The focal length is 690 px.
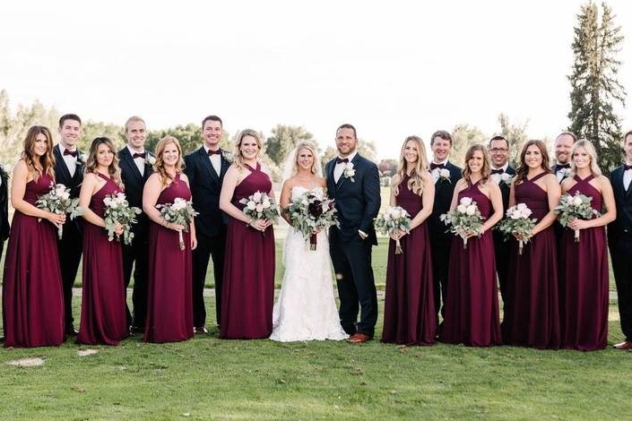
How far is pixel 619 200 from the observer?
28.3 feet

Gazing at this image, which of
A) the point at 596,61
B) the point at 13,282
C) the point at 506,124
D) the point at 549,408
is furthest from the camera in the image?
the point at 506,124

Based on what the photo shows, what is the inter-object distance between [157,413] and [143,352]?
2400 millimetres

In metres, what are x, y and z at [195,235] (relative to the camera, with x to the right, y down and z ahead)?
(-1.66, 0.34, 9.53)

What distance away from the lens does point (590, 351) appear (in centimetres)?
832

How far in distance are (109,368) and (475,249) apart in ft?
14.8

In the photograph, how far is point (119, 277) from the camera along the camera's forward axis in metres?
8.89

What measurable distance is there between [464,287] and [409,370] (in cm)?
172

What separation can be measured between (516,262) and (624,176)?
1694 millimetres

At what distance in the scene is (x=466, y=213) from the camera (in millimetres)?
8434

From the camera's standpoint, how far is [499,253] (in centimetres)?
946

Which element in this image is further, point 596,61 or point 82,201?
point 596,61

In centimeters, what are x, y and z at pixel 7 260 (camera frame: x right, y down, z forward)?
(-379, 61, 851)

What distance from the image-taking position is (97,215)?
8660 millimetres

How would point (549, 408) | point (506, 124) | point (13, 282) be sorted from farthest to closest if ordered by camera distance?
point (506, 124) > point (13, 282) > point (549, 408)

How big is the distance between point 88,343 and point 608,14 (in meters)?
58.6

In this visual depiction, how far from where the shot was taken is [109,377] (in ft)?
23.2

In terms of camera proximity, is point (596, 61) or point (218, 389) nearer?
point (218, 389)

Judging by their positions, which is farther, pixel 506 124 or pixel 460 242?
pixel 506 124

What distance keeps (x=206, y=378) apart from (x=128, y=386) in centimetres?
77

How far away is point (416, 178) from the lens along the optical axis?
8775 millimetres

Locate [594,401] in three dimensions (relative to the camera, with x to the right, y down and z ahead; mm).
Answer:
(2490, 1707, 6247)

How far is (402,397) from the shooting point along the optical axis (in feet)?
20.9
